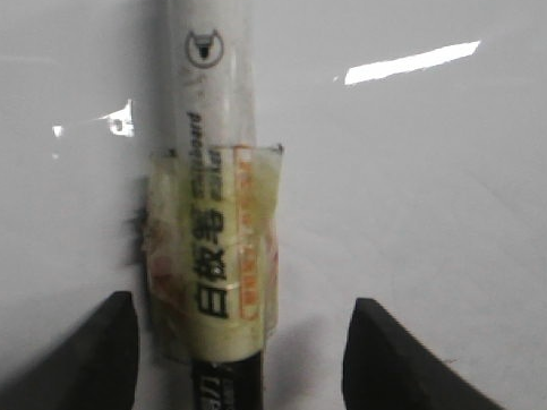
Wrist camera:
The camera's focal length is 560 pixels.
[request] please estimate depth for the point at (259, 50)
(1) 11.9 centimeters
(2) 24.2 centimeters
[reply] (1) 11.9 centimeters
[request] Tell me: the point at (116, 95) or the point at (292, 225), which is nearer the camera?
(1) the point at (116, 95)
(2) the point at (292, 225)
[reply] (1) the point at (116, 95)
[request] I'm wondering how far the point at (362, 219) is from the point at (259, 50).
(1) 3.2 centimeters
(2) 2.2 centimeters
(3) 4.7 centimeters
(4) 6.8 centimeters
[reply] (3) 4.7 centimeters
